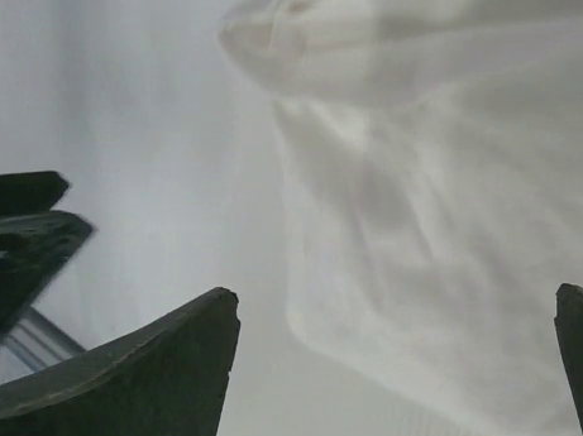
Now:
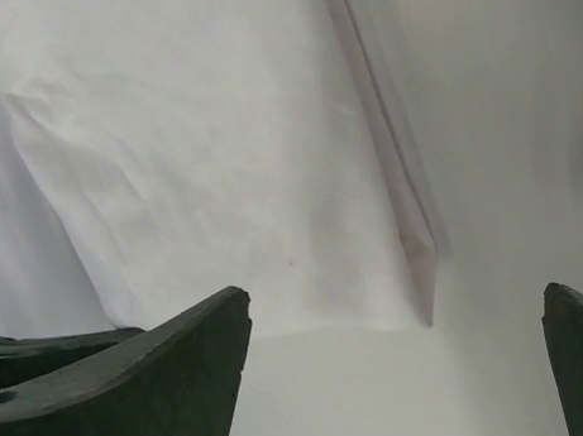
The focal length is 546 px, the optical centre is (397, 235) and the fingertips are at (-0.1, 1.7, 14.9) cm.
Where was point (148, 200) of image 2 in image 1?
[443, 264]
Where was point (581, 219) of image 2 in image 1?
out of view
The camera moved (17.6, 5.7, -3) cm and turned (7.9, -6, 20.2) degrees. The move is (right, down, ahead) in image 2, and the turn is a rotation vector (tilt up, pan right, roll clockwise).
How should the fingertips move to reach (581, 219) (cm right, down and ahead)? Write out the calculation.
Same point in image 1: out of view, so can't triangulate
Depth by eye ≈ 16.3 cm
Right of the camera = (x − centre x) × depth ÷ focal length = (581 − 397) × 16.3 ÷ 546 = 5.5 cm
Down from the camera = (y − centre y) × depth ÷ focal length = (219 − 235) × 16.3 ÷ 546 = -0.5 cm
Offset = (right, down, depth) − fingertips = (5.5, -0.5, 16.3) − (-0.1, 1.7, 14.9) = (5.6, -2.2, 1.4) cm
If I closed now, would that point be between the fingertips? no
